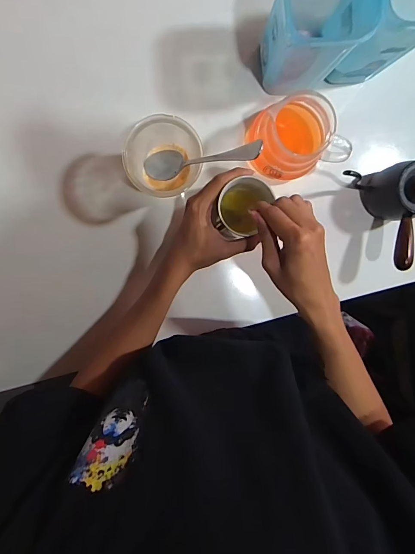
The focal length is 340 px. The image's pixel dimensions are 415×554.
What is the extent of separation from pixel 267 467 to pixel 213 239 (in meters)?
0.249

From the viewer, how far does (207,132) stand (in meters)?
0.483

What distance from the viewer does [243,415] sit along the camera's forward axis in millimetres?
296

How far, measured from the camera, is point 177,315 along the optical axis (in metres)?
0.488

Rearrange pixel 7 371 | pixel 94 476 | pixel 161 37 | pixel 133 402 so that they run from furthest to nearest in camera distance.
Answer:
1. pixel 7 371
2. pixel 161 37
3. pixel 133 402
4. pixel 94 476

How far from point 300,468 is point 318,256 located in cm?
19.3

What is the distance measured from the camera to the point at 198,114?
18.81 inches

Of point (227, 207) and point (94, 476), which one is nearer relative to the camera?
point (94, 476)

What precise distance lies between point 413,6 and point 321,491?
52.8 cm

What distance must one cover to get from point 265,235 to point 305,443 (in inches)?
7.88

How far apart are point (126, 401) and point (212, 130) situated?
0.375m

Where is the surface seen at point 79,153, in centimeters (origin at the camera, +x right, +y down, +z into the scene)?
(-18.0, -17.4, 47.3)

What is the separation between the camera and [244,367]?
35.9 centimetres

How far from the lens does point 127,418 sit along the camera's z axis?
30.5 cm

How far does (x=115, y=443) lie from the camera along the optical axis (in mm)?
282

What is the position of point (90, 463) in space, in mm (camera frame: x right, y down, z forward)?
(-93, 147, 265)

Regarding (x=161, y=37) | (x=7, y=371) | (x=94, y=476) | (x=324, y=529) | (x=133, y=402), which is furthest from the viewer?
(x=7, y=371)

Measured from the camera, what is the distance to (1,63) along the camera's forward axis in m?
0.467

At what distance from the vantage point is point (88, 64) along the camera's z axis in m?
0.466

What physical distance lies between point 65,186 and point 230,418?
0.381 meters

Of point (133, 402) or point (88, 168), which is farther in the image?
point (88, 168)

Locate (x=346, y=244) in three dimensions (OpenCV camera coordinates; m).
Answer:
(0.210, -0.049, 0.509)

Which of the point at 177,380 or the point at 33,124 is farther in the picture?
the point at 33,124
